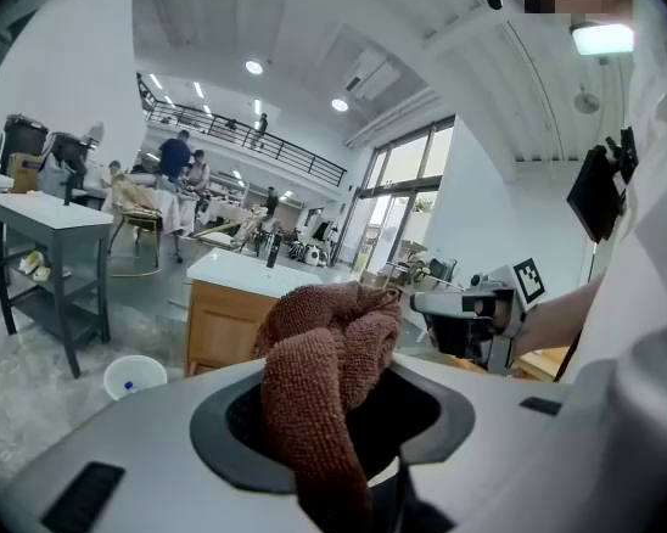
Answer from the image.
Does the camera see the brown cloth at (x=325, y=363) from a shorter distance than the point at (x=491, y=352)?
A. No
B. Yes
B
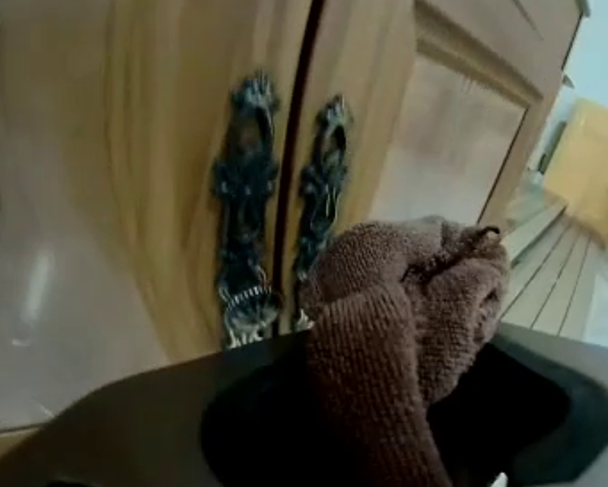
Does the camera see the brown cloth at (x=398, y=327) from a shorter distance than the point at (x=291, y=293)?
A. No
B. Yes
B
